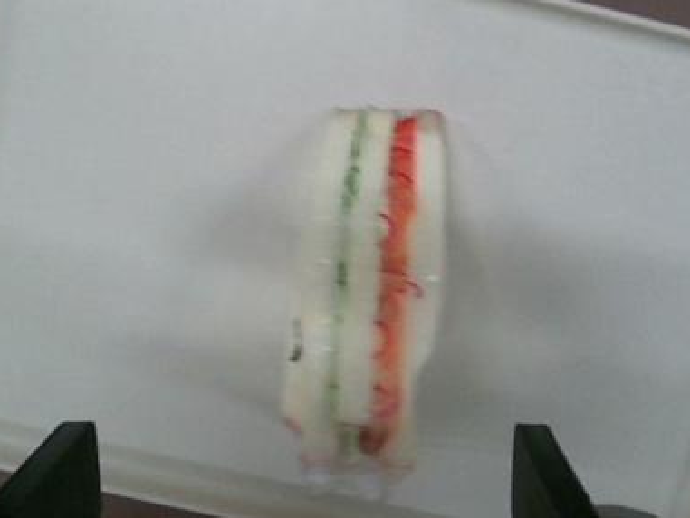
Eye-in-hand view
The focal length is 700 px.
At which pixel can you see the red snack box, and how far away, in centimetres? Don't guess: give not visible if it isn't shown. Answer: not visible
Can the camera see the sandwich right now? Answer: Yep
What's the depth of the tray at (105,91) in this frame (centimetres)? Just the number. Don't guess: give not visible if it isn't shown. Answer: 30.6
